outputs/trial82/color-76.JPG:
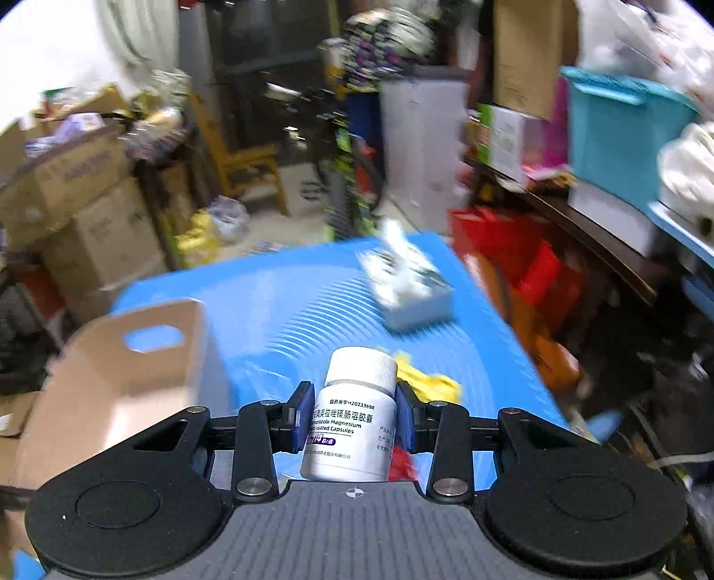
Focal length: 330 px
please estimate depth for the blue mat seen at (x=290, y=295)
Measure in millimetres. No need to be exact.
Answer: about 528 mm
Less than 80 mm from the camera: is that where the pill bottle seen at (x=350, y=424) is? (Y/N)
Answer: N
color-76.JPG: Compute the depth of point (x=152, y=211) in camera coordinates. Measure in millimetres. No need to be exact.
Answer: about 1135 mm
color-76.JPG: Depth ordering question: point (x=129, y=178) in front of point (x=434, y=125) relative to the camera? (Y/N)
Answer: Y
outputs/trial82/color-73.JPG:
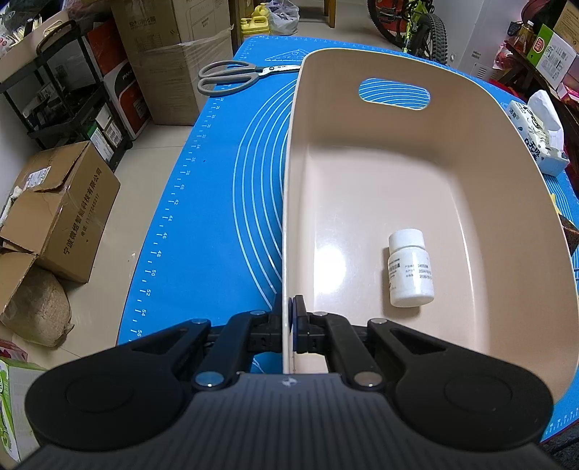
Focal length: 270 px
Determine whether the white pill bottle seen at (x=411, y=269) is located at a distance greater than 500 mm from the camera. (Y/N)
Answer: N
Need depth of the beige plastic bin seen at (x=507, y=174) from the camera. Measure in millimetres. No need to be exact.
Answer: about 187 mm
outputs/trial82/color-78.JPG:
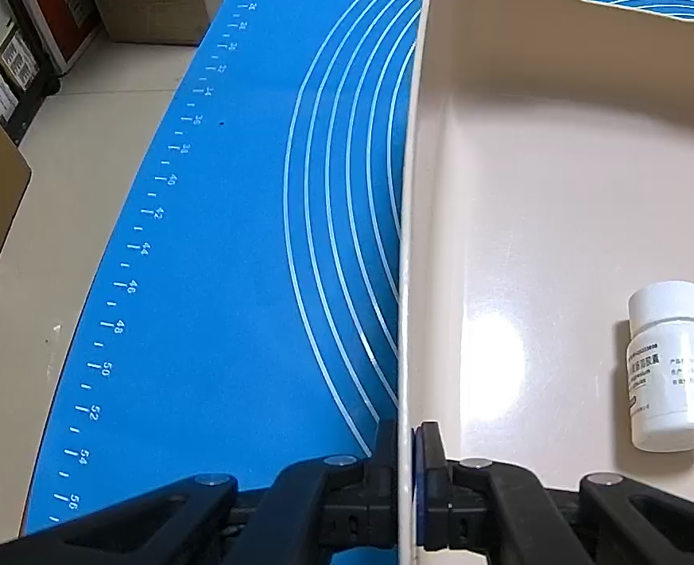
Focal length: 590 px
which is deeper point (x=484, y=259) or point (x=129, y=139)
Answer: point (x=129, y=139)
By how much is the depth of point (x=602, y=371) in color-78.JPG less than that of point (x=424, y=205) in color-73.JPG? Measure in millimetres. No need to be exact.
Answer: 41 mm
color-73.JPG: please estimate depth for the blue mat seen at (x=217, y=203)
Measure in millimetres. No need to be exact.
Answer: about 265 mm
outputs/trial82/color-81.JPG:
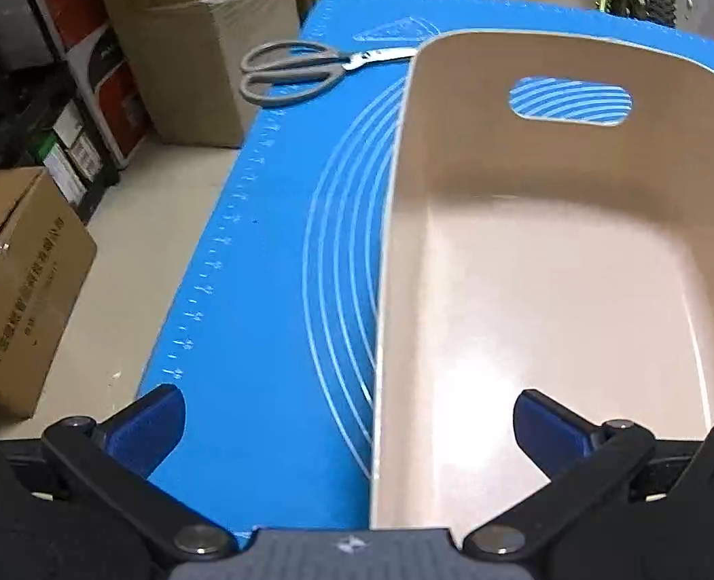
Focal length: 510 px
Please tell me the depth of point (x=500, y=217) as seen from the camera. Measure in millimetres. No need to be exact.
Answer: about 325 mm
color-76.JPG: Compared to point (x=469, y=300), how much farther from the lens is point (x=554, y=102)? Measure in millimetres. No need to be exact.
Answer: about 128 mm
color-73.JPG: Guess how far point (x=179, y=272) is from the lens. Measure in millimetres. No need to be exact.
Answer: about 232 mm
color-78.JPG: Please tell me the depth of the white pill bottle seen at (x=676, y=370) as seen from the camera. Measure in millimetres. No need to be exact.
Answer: about 189 mm
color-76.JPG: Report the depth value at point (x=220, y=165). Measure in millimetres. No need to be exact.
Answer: about 1740 mm
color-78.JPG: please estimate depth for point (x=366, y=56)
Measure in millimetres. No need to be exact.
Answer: about 319 mm
